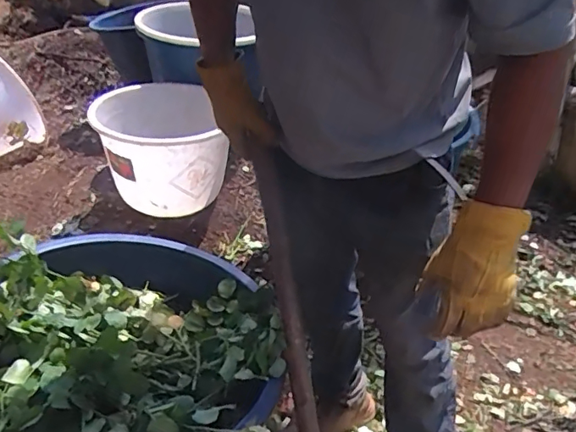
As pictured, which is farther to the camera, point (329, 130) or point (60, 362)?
point (60, 362)

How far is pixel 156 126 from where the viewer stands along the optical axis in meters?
1.624

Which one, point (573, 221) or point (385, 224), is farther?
point (573, 221)

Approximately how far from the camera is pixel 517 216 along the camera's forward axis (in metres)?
0.652

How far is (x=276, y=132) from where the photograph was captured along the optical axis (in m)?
0.880

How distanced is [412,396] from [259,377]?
0.303m

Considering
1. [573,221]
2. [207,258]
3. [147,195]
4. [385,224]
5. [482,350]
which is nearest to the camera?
[385,224]

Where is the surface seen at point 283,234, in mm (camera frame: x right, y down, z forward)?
(-8, 32, 906)

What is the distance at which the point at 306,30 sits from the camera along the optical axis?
0.696 metres

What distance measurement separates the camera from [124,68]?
2.110 meters

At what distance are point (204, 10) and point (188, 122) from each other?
2.880ft

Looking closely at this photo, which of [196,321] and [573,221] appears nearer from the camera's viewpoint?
[196,321]

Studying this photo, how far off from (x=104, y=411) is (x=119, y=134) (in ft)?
3.203

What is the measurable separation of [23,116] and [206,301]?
1483 millimetres

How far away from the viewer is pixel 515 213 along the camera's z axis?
0.650 meters

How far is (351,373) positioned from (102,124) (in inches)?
41.87

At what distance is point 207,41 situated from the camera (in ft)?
2.700

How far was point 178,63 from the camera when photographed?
6.207 ft

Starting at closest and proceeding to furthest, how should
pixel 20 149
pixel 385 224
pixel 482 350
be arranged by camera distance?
1. pixel 385 224
2. pixel 482 350
3. pixel 20 149

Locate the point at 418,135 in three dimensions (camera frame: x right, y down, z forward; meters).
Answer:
(0.199, -0.124, 0.785)

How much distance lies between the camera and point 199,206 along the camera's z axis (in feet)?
6.004

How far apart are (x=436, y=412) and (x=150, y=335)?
58.7 centimetres

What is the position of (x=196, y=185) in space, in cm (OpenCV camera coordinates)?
(-31.4, -10.3, 175.4)
